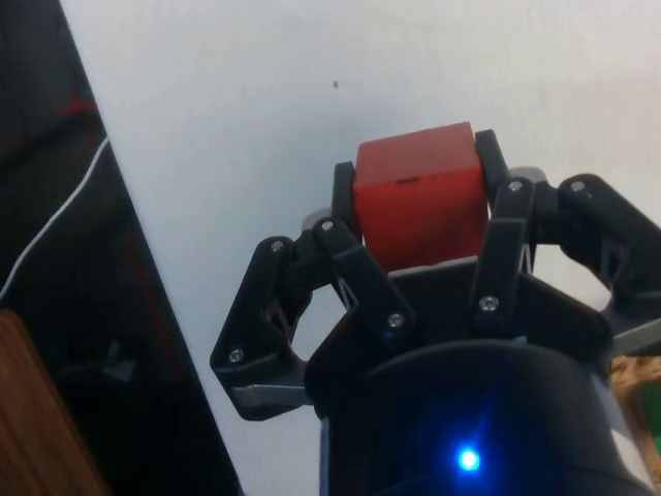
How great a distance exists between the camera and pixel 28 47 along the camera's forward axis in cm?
130.4

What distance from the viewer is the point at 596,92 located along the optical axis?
364 mm

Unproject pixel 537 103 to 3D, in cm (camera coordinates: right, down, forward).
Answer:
(12.1, -9.2, 37.3)

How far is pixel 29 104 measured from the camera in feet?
4.50

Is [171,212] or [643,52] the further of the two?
[171,212]

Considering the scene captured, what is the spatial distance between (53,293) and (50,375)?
39.44 inches

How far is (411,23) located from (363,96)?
0.05m

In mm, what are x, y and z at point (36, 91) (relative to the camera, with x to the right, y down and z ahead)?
(-632, -358, 1353)

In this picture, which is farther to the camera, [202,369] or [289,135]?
[202,369]

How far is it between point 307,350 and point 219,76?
22.6 centimetres

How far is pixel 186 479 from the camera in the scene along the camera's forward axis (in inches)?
60.61

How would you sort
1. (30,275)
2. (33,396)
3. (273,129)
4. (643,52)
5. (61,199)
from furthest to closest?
1. (61,199)
2. (30,275)
3. (33,396)
4. (273,129)
5. (643,52)

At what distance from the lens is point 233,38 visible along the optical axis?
15.14 inches

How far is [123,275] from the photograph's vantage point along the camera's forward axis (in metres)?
1.50

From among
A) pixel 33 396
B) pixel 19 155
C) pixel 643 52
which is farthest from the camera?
pixel 19 155

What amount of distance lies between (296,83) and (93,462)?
0.53m

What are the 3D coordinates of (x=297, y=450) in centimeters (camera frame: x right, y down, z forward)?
(-3.2, 17.5, 57.9)

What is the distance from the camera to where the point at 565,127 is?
0.38 m

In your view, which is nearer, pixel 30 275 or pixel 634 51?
pixel 634 51

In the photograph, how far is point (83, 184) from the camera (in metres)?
1.12

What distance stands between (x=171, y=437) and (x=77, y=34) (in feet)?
4.51

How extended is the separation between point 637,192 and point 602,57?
0.09m

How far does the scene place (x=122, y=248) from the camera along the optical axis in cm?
145.9
